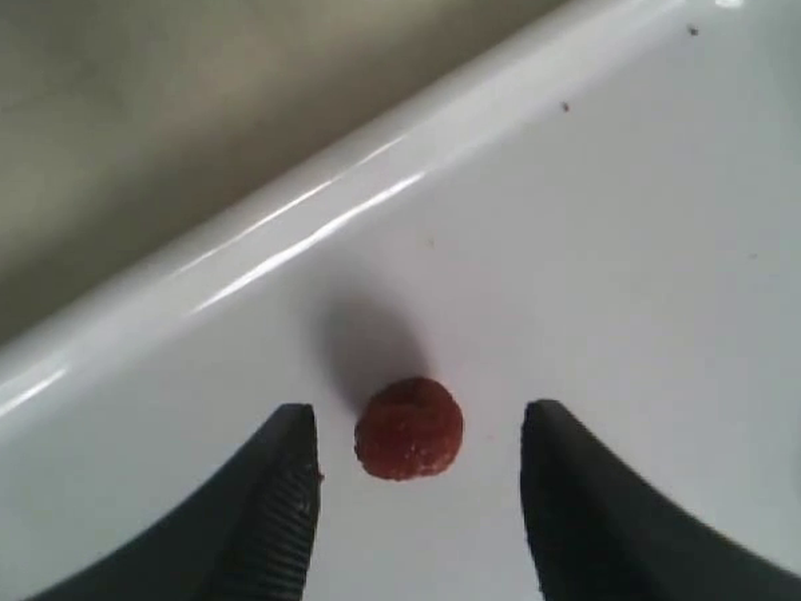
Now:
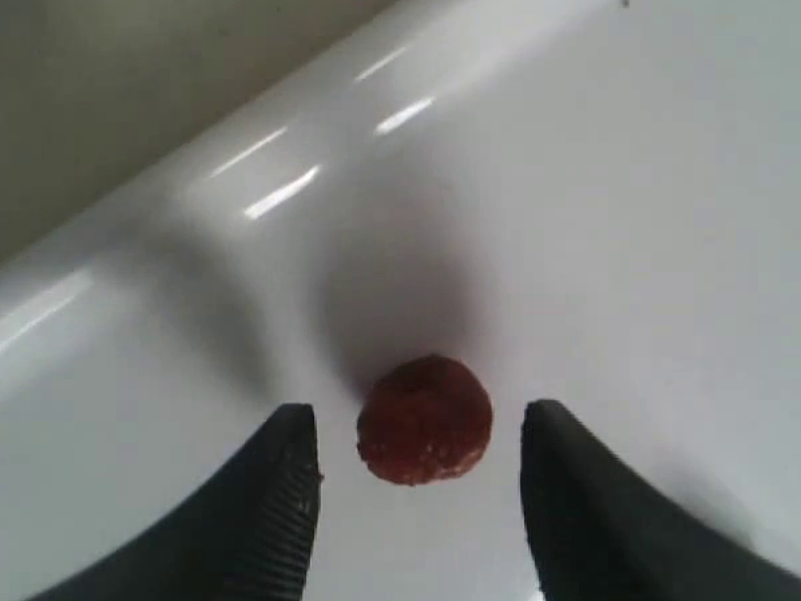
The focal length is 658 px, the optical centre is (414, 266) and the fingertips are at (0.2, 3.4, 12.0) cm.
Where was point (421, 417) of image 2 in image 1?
[406, 425]
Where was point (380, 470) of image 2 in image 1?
[373, 468]
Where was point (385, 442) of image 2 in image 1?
[377, 444]
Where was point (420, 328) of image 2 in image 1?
[406, 354]
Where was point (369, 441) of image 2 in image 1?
[364, 444]
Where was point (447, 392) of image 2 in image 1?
[427, 405]
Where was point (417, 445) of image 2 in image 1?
[403, 446]
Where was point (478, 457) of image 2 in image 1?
[451, 457]
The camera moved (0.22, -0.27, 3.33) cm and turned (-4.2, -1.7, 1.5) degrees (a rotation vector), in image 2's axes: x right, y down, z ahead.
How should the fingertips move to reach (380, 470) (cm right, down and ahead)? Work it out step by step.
In image 1: (373, 468)
Lens distortion: small
Corrected for the turn = (373, 468) rotated by (4.2, 1.7, -1.5) degrees = (398, 417)
Shift in y = 417 - 470 = -53 px
Pixels from centre = 417 - 266 = 151 px
Depth = (focal length * move down - pixels from centre * move ahead) / shift = (658 * (-0.27) - 151 * 3.33) / (-53) = (-177.66 - 502.83) / (-53) = -680.49 / (-53) = 12.8 cm
Right of the camera = (x - centre x) * depth / focal length = (380 - 414) * 12.8 / 658 = -0.7 cm
Down from the camera = (y - centre y) * depth / focal length = (470 - 266) * 12.8 / 658 = 4.0 cm
From the fingertips = (right, down, depth) - fingertips = (-0.7, 4.0, 12.8) - (0.2, 3.4, 12.0) = (-0.9, 0.6, 0.8) cm
Would closing now pinch that exact spot? maybe
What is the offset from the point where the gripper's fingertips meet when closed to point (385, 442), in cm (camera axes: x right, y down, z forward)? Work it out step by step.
In image 1: (377, 444)
Lens distortion: small
Corrected for the turn = (377, 444) rotated by (4.2, 1.7, -1.5) degrees = (401, 394)
Shift in y = 394 - 442 = -48 px
Pixels from centre = 394 - 266 = 128 px
Depth = (focal length * move down - pixels from centre * move ahead) / shift = (658 * (-0.27) - 128 * 3.33) / (-48) = (-177.66 - 426.24) / (-48) = -603.9 / (-48) = 12.6 cm
Right of the camera = (x - centre x) * depth / focal length = (385 - 414) * 12.6 / 658 = -0.6 cm
Down from the camera = (y - centre y) * depth / focal length = (442 - 266) * 12.6 / 658 = 3.4 cm
From the fingertips = (right, down, depth) - fingertips = (-0.6, 3.4, 12.6) - (0.2, 3.4, 12.0) = (-0.8, 0.0, 0.6) cm
Would closing now pinch that exact spot? maybe
